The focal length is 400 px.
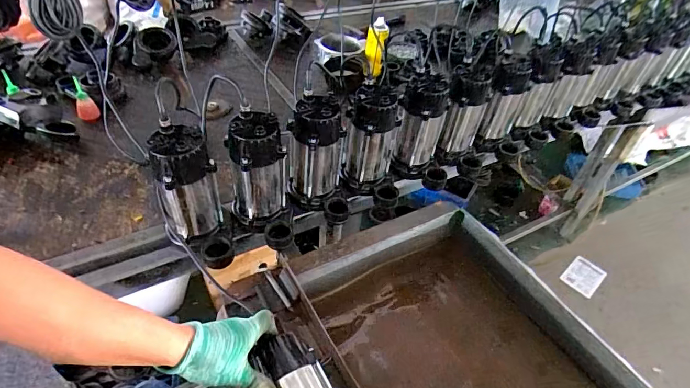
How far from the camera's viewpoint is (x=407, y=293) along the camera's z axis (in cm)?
91.0

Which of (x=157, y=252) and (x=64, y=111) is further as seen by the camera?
(x=64, y=111)

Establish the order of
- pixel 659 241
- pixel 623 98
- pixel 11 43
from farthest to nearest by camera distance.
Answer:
pixel 659 241 > pixel 623 98 > pixel 11 43

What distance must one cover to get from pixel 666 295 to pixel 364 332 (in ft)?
5.240

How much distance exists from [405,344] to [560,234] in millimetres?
1380

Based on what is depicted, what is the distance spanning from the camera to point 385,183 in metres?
0.897

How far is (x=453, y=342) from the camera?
2.778 ft

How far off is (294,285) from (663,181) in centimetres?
255.6

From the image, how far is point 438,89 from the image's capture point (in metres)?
0.841

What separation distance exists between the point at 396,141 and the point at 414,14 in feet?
3.971

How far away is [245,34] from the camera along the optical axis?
144.4 centimetres

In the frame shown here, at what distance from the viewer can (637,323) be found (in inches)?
66.85

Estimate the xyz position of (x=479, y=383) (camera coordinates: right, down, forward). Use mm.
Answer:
(275, 386, 811)

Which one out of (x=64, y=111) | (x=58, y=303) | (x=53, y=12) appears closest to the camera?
(x=58, y=303)

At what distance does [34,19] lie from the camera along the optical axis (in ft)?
2.293

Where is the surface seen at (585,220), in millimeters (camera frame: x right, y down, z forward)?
(1206, 133, 1995)

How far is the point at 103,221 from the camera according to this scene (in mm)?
792

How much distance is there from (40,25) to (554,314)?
1093 millimetres

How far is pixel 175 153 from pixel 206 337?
29.1 centimetres

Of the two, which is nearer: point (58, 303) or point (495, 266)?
point (58, 303)

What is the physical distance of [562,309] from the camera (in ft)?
2.472

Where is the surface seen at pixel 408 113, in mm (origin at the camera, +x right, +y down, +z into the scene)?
(139, -177, 878)

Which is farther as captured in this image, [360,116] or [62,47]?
[62,47]
